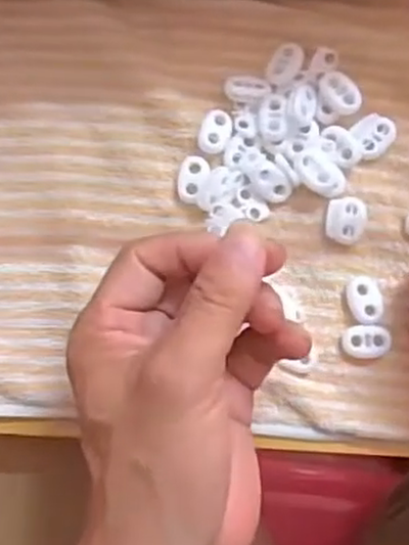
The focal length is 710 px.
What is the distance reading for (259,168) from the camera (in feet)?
1.09

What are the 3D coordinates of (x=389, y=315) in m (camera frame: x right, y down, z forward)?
(0.087, 0.020, 0.335)

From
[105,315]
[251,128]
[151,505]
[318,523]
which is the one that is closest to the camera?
[151,505]

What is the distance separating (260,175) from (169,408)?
0.454ft

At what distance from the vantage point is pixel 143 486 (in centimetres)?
23.3

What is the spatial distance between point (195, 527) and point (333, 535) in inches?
12.40

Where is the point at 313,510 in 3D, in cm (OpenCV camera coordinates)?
(7.9, 17.3, 52.3)

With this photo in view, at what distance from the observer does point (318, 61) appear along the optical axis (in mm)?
342

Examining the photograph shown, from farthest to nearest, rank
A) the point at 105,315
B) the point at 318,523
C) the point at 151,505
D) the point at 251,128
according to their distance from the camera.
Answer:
the point at 318,523
the point at 251,128
the point at 105,315
the point at 151,505

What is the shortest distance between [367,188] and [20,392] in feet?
0.62

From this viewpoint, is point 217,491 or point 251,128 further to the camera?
point 251,128

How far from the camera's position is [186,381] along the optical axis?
0.781ft

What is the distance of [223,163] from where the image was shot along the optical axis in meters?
0.34

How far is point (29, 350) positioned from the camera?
1.095 ft

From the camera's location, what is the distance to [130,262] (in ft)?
0.90

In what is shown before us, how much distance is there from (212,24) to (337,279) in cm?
13.5

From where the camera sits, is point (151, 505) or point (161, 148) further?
point (161, 148)

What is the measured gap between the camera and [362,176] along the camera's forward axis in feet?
1.11

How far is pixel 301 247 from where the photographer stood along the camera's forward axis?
34.2cm

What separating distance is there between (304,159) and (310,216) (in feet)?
0.09

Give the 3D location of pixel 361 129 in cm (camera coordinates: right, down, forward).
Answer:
(7.5, -6.9, 33.9)

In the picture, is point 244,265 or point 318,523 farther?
point 318,523

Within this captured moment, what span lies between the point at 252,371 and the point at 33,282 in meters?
0.11
